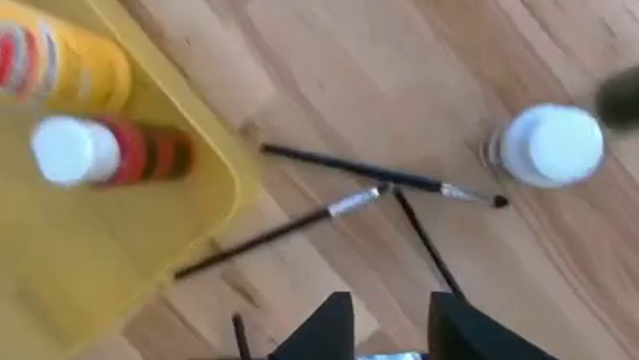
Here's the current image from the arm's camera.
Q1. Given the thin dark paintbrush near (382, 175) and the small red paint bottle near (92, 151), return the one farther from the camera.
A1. the thin dark paintbrush

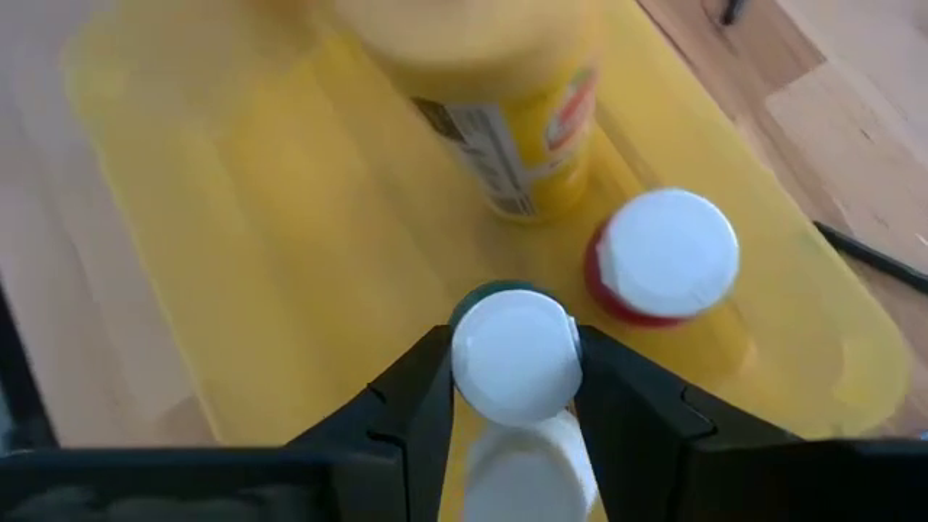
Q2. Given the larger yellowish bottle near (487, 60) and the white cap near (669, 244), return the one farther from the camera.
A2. the white cap

